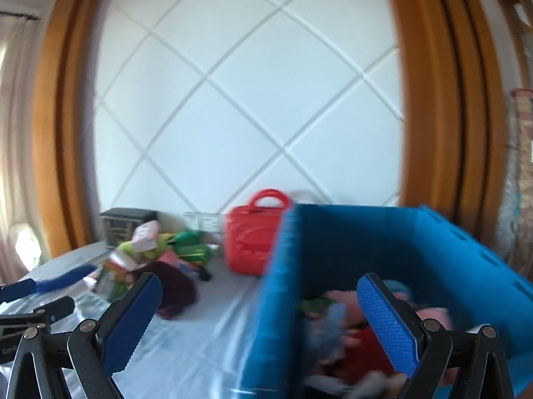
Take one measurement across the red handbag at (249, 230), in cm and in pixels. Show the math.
True span ~ 30.9 cm
Edge pixels: (233, 271), (267, 189)
Span in pixels = sqrt((267 - 233)**2 + (271 - 189)**2) = 89 px
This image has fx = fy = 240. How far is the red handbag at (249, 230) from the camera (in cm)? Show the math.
Depth = focal length * true span / span in pixels = 240 * 30.9 / 89 = 83.3 cm
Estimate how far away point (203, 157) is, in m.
0.903
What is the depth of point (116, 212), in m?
0.953
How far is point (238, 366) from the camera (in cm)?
43.6
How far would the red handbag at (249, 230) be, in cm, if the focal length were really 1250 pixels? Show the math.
Depth = focal length * true span / span in pixels = 1250 * 30.9 / 89 = 434.0 cm
